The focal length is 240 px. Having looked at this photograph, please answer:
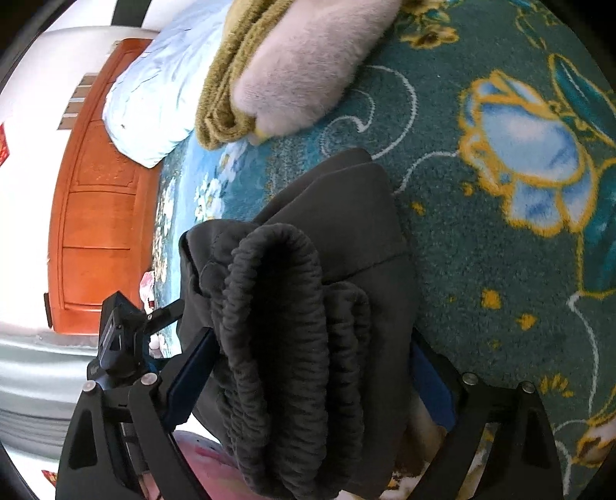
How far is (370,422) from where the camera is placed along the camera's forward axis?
8.6cm

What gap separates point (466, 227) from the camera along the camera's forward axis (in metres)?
0.087

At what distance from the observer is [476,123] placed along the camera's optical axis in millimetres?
77

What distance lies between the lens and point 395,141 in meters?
0.114

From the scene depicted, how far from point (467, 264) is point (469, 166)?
46mm

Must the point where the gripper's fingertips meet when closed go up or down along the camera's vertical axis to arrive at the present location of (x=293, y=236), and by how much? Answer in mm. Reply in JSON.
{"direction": "up", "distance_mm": 46}

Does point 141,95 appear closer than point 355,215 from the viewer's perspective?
No

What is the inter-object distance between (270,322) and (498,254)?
9.8 centimetres

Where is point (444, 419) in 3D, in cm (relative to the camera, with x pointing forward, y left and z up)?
(5.9, -4.8, -5.5)

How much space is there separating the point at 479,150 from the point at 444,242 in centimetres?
4.9

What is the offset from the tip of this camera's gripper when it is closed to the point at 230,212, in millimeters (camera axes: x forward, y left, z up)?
(150, 98, 101)

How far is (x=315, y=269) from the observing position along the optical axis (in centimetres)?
8.4

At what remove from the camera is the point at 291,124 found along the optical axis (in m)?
0.152

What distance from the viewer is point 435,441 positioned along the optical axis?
82 mm

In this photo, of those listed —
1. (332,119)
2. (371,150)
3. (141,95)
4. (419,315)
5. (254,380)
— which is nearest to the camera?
(254,380)

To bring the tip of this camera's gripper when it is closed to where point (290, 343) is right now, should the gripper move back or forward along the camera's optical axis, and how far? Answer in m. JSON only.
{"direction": "back", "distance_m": 0.048}

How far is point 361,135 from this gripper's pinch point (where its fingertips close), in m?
0.122

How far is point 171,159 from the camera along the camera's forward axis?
0.765 meters

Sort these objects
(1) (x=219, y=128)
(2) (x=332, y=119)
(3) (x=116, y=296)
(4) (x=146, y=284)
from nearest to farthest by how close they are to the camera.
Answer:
(2) (x=332, y=119) < (1) (x=219, y=128) < (3) (x=116, y=296) < (4) (x=146, y=284)

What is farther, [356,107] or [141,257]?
[141,257]

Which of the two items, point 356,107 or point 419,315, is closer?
point 419,315

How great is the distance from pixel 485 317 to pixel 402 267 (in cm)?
4.5

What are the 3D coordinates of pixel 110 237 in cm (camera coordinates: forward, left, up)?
(82.8, 93.7, 12.8)

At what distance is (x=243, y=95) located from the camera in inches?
4.91

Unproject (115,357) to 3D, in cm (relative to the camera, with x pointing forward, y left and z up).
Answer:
(16.8, 19.7, -9.7)

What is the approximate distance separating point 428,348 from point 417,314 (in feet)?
0.070

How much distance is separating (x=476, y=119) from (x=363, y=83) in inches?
3.42
